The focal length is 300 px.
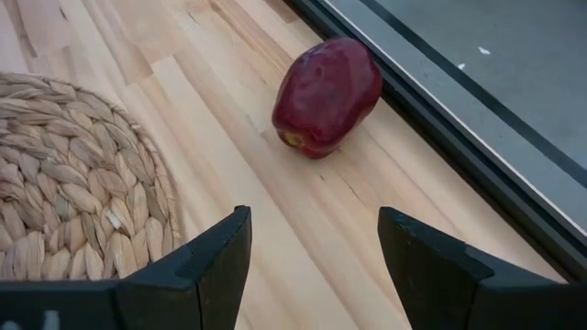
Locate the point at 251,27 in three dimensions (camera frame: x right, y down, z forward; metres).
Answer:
(-0.041, -0.141, 0.302)

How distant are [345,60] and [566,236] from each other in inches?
7.22

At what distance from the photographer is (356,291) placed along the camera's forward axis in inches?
7.49

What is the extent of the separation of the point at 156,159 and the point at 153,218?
0.156ft

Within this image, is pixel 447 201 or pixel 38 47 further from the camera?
pixel 38 47

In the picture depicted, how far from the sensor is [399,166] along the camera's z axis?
231 mm

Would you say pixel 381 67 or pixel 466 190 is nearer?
pixel 466 190

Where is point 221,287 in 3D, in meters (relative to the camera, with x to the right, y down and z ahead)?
(-0.017, 0.029, 0.071)

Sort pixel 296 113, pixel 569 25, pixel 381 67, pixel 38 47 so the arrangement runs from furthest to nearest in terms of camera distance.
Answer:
pixel 569 25 → pixel 38 47 → pixel 381 67 → pixel 296 113

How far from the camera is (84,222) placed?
0.646ft

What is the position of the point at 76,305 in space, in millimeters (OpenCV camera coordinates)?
(-26, 17, 36)

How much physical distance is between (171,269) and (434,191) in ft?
0.679

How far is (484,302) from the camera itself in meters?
0.058

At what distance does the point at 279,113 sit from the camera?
201 mm

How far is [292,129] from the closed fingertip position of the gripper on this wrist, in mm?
100

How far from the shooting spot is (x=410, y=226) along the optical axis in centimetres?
8.7

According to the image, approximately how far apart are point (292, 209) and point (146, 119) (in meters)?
0.145

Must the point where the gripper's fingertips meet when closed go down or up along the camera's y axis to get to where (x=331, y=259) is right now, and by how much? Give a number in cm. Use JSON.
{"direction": "down", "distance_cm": 4.4}

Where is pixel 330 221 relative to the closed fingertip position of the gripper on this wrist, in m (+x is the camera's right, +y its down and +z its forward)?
(0.017, 0.021, 0.102)

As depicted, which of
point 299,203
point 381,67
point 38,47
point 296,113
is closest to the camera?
point 296,113

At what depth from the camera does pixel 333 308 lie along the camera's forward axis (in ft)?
0.609

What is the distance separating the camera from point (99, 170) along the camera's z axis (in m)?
0.215

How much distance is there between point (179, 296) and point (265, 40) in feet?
0.929

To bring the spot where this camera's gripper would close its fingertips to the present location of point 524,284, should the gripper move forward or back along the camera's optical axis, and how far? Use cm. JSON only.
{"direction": "back", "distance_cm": 5.4}

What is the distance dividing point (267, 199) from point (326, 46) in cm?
11.6

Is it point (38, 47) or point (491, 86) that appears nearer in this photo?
point (38, 47)

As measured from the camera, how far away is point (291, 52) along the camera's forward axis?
28.6cm
